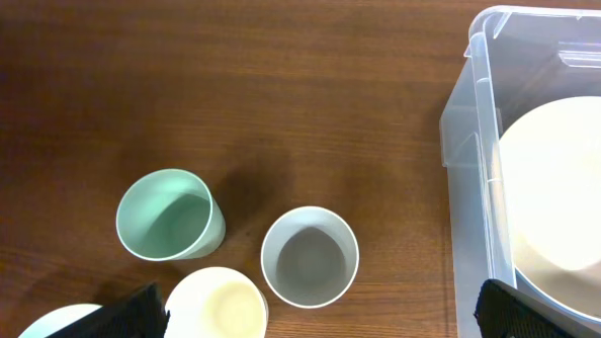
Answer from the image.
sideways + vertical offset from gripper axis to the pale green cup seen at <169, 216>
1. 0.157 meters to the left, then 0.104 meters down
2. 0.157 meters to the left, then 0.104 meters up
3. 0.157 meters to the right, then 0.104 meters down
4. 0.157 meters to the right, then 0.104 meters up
1.
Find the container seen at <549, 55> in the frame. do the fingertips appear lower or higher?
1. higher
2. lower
2.
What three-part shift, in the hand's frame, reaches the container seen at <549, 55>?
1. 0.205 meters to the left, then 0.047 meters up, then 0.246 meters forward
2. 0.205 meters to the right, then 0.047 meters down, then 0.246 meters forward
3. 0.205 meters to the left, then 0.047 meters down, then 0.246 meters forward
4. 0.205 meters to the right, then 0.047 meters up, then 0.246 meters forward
4.
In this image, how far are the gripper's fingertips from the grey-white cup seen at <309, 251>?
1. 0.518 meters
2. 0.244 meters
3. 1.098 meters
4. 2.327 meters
2.
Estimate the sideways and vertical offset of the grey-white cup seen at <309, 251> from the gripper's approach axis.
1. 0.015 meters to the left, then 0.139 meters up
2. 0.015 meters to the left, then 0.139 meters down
2.
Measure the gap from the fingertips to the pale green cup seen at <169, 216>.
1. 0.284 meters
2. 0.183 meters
1.
